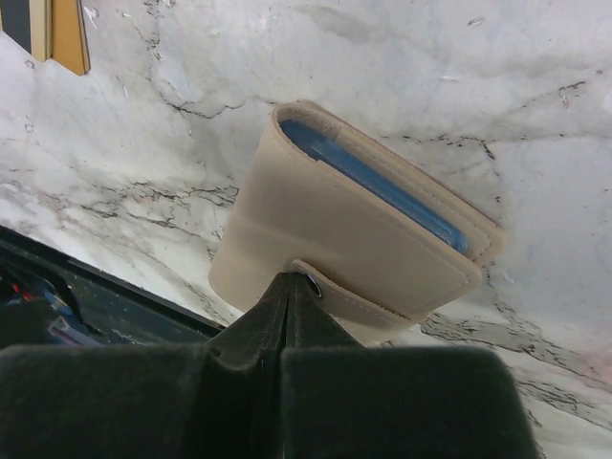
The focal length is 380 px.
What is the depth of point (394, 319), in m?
0.132
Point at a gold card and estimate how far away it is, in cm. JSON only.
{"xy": [60, 32], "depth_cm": 13.1}
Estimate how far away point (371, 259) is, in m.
0.122
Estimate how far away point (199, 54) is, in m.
0.115
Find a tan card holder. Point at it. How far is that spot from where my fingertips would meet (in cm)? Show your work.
Where the fingertips would meet: pixel (293, 281), depth: about 14.9 cm
Tan card holder: pixel (344, 240), depth: about 12.3 cm
Forward = object depth - fingertip depth = 12.3 - 14.9 = -2.6 cm
Right of the fingertips: about 1.8 cm
Down from the fingertips: about -1.7 cm
Total distance = sqrt(forward^2 + right^2 + down^2) = sqrt((-2.6)^2 + 1.8^2 + (-1.7)^2) = 3.6 cm
